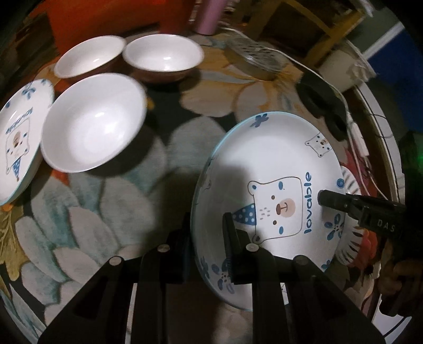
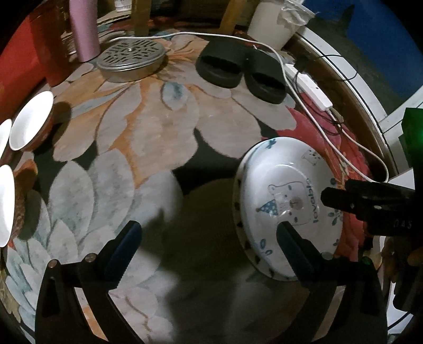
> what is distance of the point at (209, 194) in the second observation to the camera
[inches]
7.8
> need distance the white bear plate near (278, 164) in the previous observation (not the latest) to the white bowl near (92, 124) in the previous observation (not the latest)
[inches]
8.1
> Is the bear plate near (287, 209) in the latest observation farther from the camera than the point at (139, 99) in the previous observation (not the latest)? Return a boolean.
true
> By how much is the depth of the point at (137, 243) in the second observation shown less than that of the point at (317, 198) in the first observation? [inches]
2.5
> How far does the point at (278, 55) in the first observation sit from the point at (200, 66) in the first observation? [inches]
13.1
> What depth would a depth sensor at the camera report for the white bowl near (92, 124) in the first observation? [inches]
5.5
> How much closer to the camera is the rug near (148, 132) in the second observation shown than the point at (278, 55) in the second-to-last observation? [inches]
7.0
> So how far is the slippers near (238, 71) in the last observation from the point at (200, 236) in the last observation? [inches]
11.8
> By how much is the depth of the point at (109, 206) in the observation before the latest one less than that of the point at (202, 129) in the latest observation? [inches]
3.5
